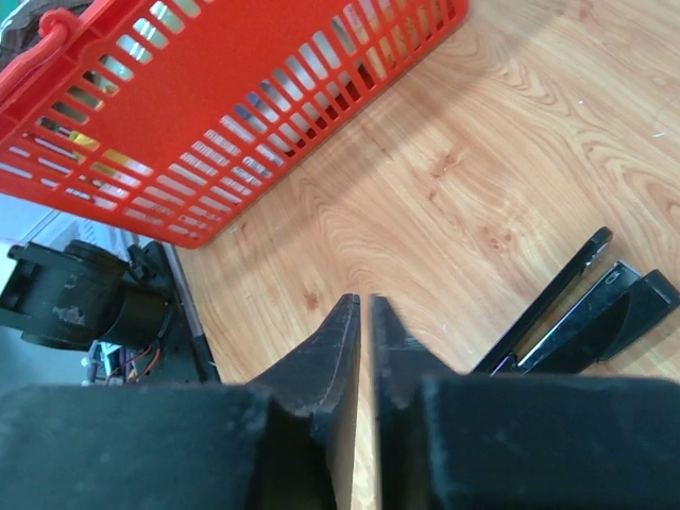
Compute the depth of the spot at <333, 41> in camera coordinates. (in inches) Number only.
15.1
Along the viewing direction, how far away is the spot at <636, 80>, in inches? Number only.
13.3
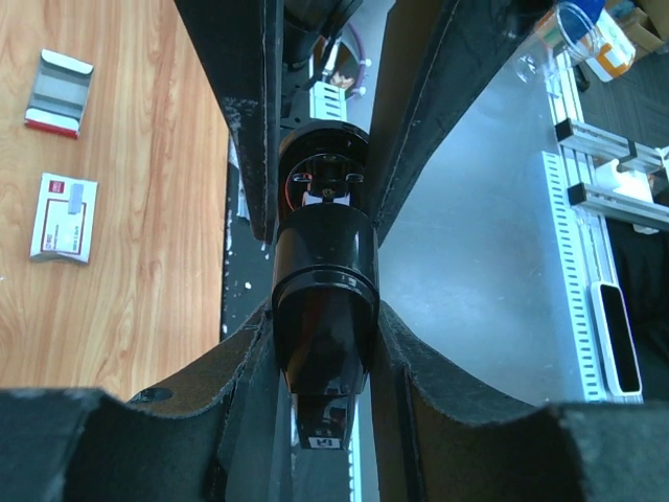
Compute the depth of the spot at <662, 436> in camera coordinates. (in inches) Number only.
1.3
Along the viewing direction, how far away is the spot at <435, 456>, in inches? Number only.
2.5
